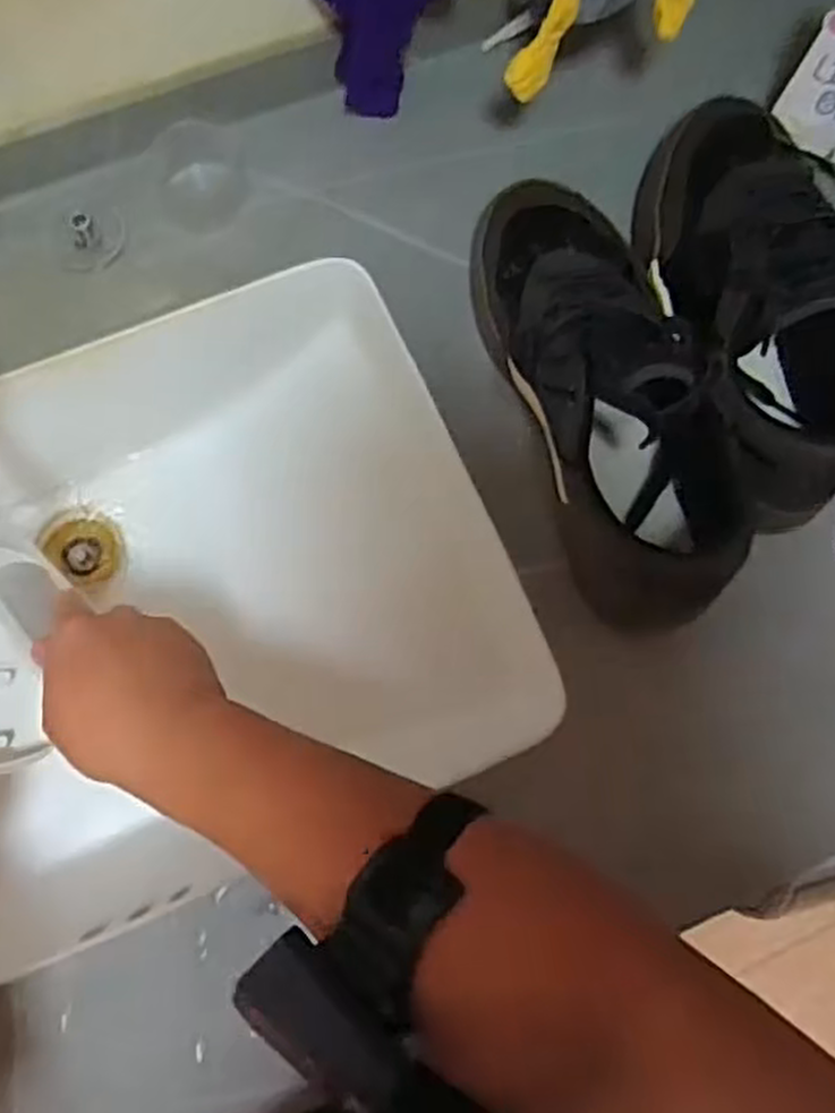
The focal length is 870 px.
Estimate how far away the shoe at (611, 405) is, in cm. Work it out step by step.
Edge pixels: (526, 179), (692, 619)
Actual size across the view ≈ 27.6 cm
Size in pixels = √((692 - 526)² + (619 - 179)²) = 470 px
Depth = focal length × actual size / size in pixels = 870 × 27.6 / 470 = 51.1 cm
